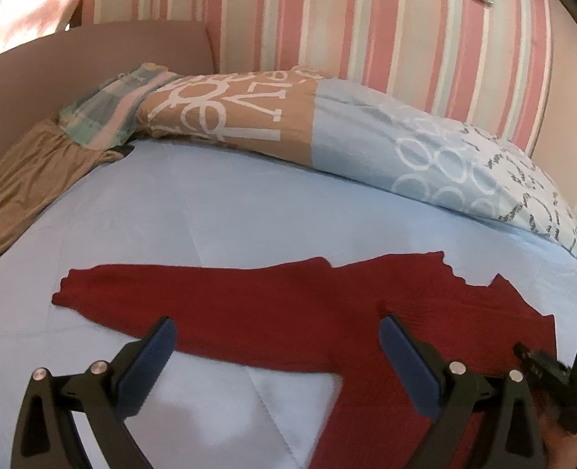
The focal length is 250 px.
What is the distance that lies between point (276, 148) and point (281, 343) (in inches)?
17.51

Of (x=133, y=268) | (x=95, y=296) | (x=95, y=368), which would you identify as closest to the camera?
(x=95, y=368)

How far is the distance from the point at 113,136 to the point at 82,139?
140mm

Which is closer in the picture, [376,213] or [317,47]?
[376,213]

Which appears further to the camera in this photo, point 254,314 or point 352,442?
point 254,314

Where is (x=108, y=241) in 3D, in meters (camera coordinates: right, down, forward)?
(-0.292, 0.009, 0.326)

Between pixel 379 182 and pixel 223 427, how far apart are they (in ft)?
1.73

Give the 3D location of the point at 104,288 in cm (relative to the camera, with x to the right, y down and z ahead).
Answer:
(-24.0, 6.9, 25.3)

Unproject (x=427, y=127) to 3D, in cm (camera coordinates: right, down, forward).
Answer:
(37.1, -28.5, 53.7)

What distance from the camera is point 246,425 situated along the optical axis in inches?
6.73

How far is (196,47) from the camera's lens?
111.2cm

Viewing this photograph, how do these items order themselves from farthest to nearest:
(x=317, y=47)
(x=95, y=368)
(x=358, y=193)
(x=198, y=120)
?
1. (x=317, y=47)
2. (x=198, y=120)
3. (x=358, y=193)
4. (x=95, y=368)

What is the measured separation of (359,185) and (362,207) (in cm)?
9.0

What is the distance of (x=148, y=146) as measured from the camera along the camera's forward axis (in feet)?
2.12

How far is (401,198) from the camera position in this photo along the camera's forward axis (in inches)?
20.33

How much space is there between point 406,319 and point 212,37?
5.919 ft

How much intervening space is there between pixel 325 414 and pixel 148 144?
80.5cm

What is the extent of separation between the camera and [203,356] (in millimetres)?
220

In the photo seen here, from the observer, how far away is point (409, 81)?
3.570 feet

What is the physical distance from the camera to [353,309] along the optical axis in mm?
274

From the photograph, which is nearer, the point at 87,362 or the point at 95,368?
the point at 95,368

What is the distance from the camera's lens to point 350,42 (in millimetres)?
1052

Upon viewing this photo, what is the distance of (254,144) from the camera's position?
1.861 feet
